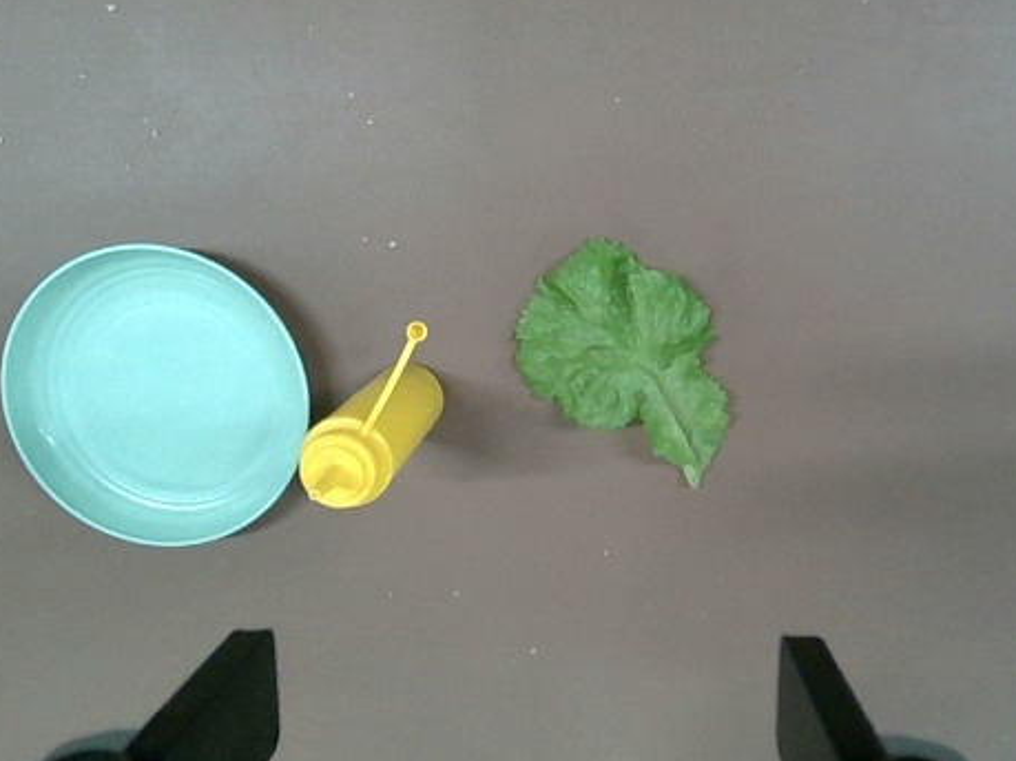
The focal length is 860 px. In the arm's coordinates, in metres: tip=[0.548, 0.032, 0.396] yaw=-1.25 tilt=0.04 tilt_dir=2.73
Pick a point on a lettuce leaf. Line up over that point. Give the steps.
Lettuce leaf: at (614, 330)
Spot straight below the gripper: (585, 349)
Error right in the image ≈ 0.018 m
Error up in the image ≈ 0.012 m
Image right, in the arm's axes = (cos(yaw), sin(yaw)) = (cos(-1.25), sin(-1.25)) = (0.315, -0.949)
Image up, in the arm's axes = (-sin(yaw), cos(yaw)) = (0.949, 0.315)
Move = error right * image right + error up * image up = 0.018 * (0.315, -0.949) + 0.012 * (0.949, 0.315) = (0.017, -0.013) m
Target = tip + move = (0.548, 0.032) + (0.017, -0.013) = (0.565, 0.019) m
Distance to move = sqrt(0.017^2 + (-0.013)^2) = 0.021 m
Already lined up (within 0.02 m)? 0.021 >= 0.02, so no
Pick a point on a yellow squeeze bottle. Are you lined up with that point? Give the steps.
Yellow squeeze bottle: at (357, 450)
Spot straight below the gripper: (585, 349)
Error right in the image ≈ -0.107 m
Error up in the image ≈ -0.026 m
Image right, in the arm's axes = (cos(yaw), sin(yaw)) = (cos(-1.25), sin(-1.25)) = (0.315, -0.949)
Image up, in the arm's axes = (-sin(yaw), cos(yaw)) = (0.949, 0.315)
Move = error right * image right + error up * image up = -0.107 * (0.315, -0.949) + (-0.026) * (0.949, 0.315) = (-0.058, 0.093) m
Target = tip + move = (0.548, 0.032) + (-0.058, 0.093) = (0.490, 0.125) m
Distance to move = sqrt((-0.058)^2 + 0.093^2) = 0.110 m
Lined up (within 0.02 m)? 0.110 >= 0.02, so no
